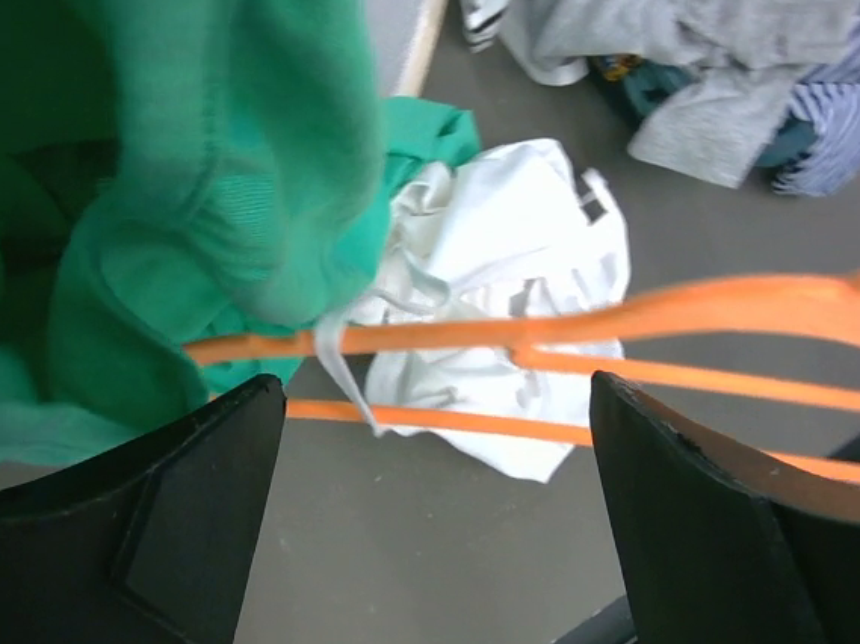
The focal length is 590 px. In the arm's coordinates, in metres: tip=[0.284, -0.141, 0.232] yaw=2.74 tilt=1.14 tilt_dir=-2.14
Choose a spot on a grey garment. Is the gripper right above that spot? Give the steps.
Grey garment: at (745, 17)
Going straight down, the gripper lands at: (316, 426)
Error right in the image ≈ 0.235 m
Error up in the image ≈ 0.248 m
Image right, in the arm's axes = (cos(yaw), sin(yaw)) = (cos(2.74), sin(2.74)) = (-0.920, 0.391)
Image up, in the arm's axes = (-sin(yaw), cos(yaw)) = (-0.391, -0.920)
Move = error right × image right + error up × image up = 0.235 × (-0.920, 0.391) + 0.248 × (-0.391, -0.920) = (-0.313, -0.136) m
Goal = tip + move = (0.284, -0.141) + (-0.313, -0.136) = (-0.029, -0.277) m
Distance to move = √((-0.313)² + (-0.136)²) = 0.341 m
Lined up (within 0.02 m)? 0.341 ≥ 0.02, so no
